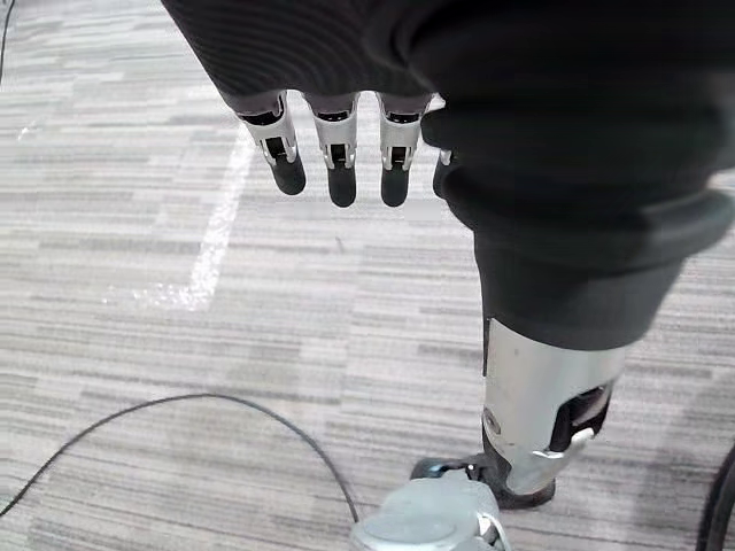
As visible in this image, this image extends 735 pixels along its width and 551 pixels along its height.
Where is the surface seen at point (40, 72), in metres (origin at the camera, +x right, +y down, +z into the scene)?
(-1.002, -0.634, 1.009)

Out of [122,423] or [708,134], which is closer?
[708,134]

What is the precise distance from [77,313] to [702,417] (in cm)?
104.1

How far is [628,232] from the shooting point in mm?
68

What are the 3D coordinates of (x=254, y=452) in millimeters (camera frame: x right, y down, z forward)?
(-189, 252, 528)

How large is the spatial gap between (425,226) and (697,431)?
49.6 cm

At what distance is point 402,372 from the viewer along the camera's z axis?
546mm

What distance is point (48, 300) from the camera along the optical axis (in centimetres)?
68.1

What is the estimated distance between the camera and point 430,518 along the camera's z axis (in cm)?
26.0

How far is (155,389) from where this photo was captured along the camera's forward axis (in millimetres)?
583

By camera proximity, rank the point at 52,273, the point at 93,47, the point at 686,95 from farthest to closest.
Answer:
the point at 93,47 → the point at 52,273 → the point at 686,95

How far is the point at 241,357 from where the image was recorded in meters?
0.588

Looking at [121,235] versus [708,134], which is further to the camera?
[121,235]

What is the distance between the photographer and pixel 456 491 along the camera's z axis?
313 mm

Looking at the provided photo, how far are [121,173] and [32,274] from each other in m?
0.279

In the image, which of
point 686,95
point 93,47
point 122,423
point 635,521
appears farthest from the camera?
point 93,47

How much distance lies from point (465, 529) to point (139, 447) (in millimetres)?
542

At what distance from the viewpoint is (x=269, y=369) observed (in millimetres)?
575

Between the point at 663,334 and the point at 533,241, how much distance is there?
60.6cm

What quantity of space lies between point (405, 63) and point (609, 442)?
58.0 cm

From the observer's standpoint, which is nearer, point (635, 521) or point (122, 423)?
point (635, 521)

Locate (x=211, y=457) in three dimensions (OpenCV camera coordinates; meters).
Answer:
(-0.255, 0.261, 0.532)

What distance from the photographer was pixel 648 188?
6.8 centimetres
